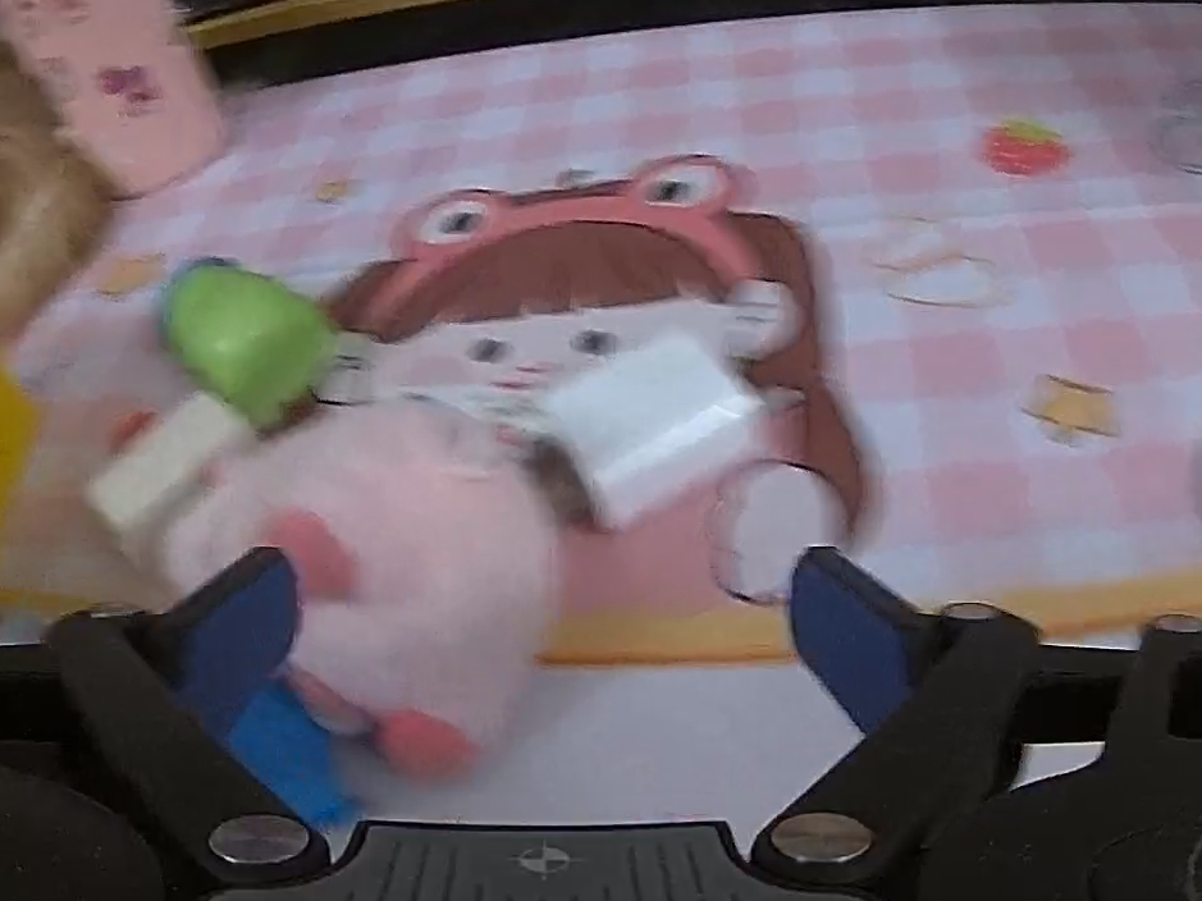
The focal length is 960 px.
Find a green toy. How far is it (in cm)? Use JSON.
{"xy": [255, 341], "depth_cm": 31.2}
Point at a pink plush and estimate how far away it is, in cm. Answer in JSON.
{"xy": [419, 543], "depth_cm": 19.7}
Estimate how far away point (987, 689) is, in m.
0.074
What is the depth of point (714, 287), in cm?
32.9
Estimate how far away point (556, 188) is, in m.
0.399
